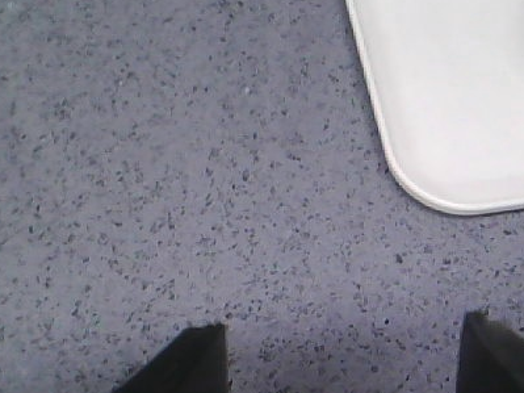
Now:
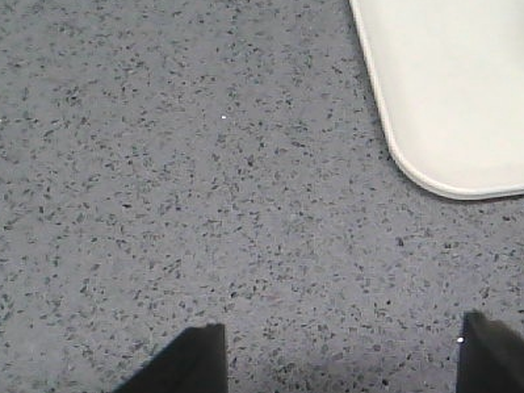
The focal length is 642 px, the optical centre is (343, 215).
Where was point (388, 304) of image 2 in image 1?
[386, 323]
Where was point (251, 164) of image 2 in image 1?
[245, 179]
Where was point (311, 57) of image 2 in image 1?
[307, 64]
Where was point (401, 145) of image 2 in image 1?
[398, 158]
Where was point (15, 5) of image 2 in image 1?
[0, 14]
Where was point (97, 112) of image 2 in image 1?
[87, 126]
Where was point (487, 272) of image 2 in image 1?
[488, 289]
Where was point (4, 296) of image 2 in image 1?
out of view
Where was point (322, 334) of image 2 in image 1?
[319, 355]
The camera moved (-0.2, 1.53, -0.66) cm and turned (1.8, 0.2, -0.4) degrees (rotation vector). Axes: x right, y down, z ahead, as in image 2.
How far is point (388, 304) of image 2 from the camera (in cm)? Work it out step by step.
Same point in image 1: (386, 323)
Lens distortion: small
Without the rotation = (386, 323) rotated by (-1.8, -0.2, 0.4) degrees = (383, 344)
Disparity in y = 344 - 304 = 40 px
Pixels from centre = 344 - 215 = 129 px
Depth = (focal length · move down - pixels from centre · move ahead) / disparity = (642 · 1.53 - 129 · (-0.66)) / 40 = (982.26 - (-85.14)) / 40 = 1067.4 / 40 = 26.7 cm
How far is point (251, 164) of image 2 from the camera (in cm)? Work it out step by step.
Same point in image 1: (245, 179)
Lens distortion: small
Without the rotation = (245, 179) rotated by (-1.8, -0.2, 0.4) degrees = (243, 198)
Disparity in y = 198 - 164 = 34 px
Pixels from centre = 198 - 215 = -17 px
Depth = (focal length · move down - pixels from centre · move ahead) / disparity = (642 · 1.53 - (-17) · (-0.66)) / 34 = (982.26 - 11.22) / 34 = 971.04 / 34 = 28.6 cm
